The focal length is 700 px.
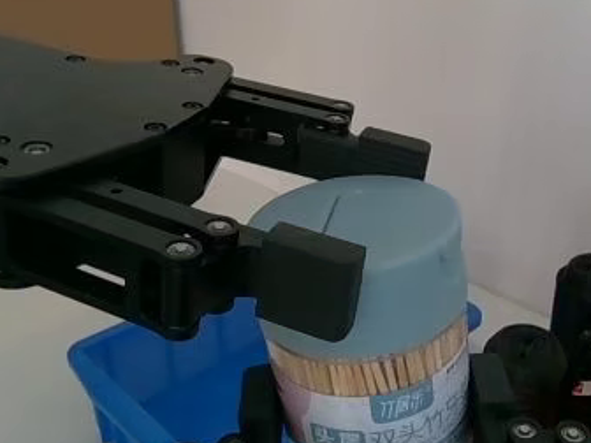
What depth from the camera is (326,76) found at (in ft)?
2.37

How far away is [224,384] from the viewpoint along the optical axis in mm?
551

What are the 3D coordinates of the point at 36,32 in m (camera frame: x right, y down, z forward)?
(-0.284, -0.209, 0.774)

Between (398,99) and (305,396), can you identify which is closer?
(305,396)

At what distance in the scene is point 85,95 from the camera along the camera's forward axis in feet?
0.56

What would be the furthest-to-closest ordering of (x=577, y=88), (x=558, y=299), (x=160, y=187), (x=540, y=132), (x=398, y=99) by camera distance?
(x=398, y=99) > (x=540, y=132) > (x=577, y=88) > (x=558, y=299) > (x=160, y=187)

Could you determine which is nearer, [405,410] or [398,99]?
[405,410]

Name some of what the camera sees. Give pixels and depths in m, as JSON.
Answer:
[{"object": "held cotton swab tub", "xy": [373, 363], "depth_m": 0.139}]

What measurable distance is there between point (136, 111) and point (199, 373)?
1.360 feet

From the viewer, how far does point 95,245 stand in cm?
13.4

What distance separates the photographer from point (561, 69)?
0.52 meters

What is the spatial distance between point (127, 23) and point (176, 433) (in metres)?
0.52

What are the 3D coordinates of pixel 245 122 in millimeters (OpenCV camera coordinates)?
(-14, -28, 192)

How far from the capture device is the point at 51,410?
0.54 m

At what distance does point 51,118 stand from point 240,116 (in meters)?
0.05

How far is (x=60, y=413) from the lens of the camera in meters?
0.54

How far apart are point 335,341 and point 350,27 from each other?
0.58 m

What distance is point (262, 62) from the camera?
793mm
